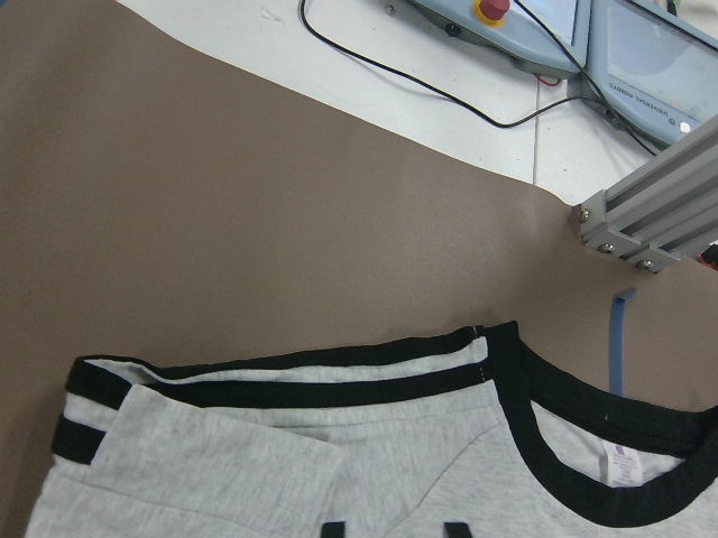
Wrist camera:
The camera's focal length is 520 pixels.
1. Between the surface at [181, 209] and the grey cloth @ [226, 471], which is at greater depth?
surface at [181, 209]
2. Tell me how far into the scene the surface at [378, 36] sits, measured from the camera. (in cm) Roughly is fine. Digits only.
52
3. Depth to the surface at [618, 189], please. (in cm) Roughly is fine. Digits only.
33
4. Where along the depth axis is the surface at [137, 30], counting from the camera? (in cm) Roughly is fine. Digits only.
29
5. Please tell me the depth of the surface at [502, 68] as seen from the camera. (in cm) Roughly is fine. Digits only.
57
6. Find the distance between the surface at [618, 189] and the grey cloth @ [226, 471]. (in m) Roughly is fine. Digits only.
0.28
